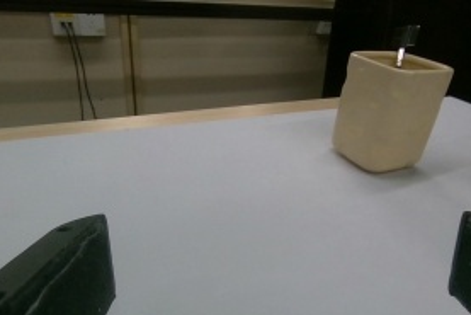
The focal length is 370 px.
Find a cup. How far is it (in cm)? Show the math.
Location: (391, 97)
Edge pixels: (371, 171), (400, 68)
Apparent size = √((400 - 371)² + (171 - 68)²) = 107 px
Actual size ≈ 10.3 cm
Distance = focal length × actual size / apparent size = 370 × 10.3 / 107 = 35.6 cm
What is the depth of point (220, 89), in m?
1.690
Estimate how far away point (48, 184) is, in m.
0.323
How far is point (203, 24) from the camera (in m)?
1.503
